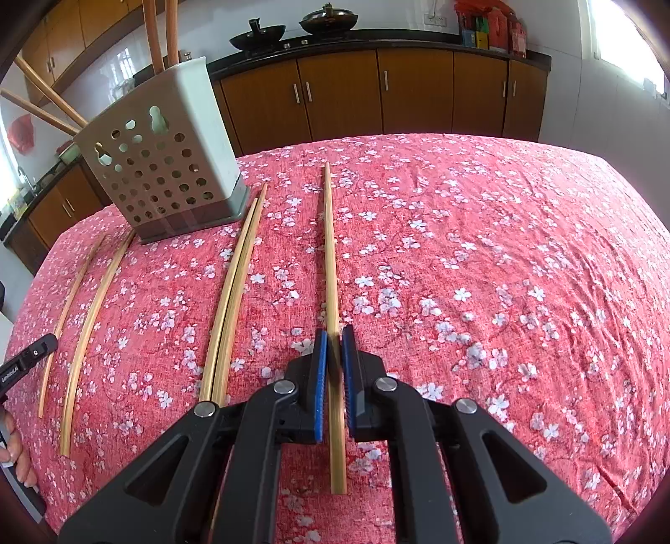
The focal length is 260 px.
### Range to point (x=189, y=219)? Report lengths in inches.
8.1 in.

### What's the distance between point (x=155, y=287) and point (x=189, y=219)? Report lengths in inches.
2.7 in.

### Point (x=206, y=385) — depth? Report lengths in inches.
4.6 in.

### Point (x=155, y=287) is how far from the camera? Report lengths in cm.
17.3 cm.

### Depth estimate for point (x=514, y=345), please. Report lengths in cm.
11.0 cm.

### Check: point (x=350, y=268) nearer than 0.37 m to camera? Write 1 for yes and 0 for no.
1

